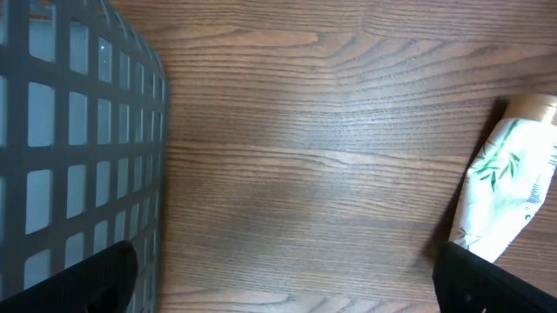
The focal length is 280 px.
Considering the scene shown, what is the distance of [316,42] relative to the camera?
30.0 centimetres

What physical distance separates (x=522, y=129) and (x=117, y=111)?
0.34 metres

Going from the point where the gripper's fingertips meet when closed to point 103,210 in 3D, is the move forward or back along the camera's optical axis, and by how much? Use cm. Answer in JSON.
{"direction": "forward", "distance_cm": 7.7}

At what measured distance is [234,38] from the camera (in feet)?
0.99

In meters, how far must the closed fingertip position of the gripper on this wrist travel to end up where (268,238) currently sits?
0.23

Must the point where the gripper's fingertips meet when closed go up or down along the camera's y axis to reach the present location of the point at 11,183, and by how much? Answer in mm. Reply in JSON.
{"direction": "up", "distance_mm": 24}

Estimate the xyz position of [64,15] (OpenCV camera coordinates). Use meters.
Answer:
(-0.101, -0.067, 0.132)

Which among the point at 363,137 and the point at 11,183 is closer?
the point at 11,183

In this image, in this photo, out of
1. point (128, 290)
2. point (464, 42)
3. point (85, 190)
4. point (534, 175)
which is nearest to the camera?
point (128, 290)

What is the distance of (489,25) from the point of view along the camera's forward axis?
0.957ft

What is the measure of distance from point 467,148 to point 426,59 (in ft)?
0.34

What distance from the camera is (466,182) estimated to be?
294 mm

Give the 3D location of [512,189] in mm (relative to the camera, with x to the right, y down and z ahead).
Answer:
(220, 30, 266)

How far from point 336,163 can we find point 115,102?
0.699 feet

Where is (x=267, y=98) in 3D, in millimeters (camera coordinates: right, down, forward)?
(-13, -64, 305)

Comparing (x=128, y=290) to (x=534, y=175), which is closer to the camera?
(x=128, y=290)

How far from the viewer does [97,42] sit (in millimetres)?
157

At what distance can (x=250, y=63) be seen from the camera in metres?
0.30

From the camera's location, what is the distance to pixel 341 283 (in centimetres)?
31.3

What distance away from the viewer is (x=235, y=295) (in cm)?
31.9

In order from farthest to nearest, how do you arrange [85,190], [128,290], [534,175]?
[534,175] > [85,190] > [128,290]

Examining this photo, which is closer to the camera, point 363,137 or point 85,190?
point 85,190

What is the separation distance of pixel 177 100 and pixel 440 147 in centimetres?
28.8

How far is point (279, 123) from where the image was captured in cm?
30.6

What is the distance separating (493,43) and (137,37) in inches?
13.53

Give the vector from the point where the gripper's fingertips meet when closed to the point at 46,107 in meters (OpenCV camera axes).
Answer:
(-0.101, -0.056, 0.027)

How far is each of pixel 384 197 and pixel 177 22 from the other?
29.4 cm
